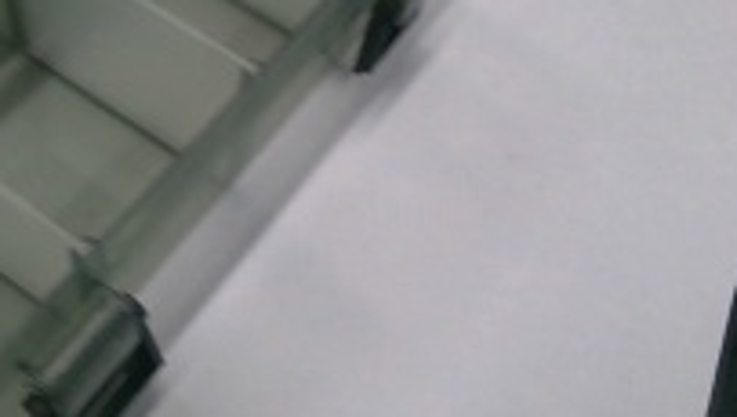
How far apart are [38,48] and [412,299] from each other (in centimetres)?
10.7

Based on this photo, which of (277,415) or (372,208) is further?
(372,208)

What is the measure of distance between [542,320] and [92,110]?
0.117 metres

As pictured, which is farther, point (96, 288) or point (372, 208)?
point (372, 208)

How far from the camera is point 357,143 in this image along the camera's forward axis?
202 millimetres

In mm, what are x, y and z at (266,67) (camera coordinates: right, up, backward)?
(-20, 27, -151)

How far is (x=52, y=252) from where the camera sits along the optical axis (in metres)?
0.131

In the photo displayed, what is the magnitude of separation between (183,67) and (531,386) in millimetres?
103

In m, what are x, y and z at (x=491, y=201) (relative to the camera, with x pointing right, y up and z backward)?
(0.029, 0.001, -0.203)

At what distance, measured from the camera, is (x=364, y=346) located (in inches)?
6.87

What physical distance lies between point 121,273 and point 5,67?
0.083m

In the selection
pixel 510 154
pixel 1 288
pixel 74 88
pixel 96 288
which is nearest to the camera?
pixel 96 288

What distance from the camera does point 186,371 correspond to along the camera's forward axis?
161 millimetres

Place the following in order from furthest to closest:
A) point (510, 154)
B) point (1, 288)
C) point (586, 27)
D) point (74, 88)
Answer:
point (586, 27) > point (510, 154) > point (74, 88) > point (1, 288)

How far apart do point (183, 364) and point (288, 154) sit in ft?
0.197

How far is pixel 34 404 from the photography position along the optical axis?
0.121 m

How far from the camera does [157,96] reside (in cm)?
17.2

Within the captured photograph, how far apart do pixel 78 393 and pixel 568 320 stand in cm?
11.5

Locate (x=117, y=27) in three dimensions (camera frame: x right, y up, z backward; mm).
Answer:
(-52, 38, -162)

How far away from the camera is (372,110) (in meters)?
0.208

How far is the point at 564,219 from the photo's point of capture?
207mm

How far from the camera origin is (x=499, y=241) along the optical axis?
198 millimetres

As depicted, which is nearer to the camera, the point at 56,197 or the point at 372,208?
the point at 56,197
